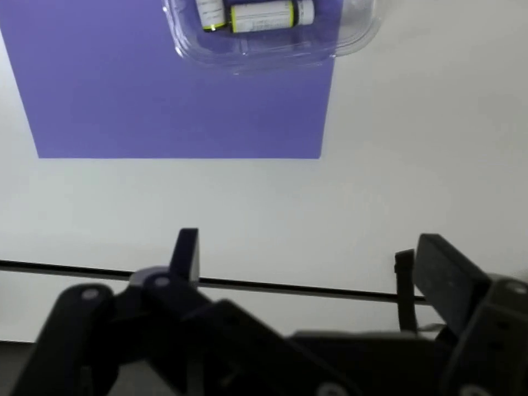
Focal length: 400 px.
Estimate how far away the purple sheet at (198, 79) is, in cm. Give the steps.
Real size ≈ 32.8 cm
Endpoints: (16, 79), (330, 79)
Apparent size = 330 − 16 = 314 px
Depth = focal length × real size / apparent size = 400 × 32.8 / 314 = 41.8 cm
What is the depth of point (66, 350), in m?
0.087
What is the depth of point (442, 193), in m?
0.524
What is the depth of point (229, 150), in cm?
47.4
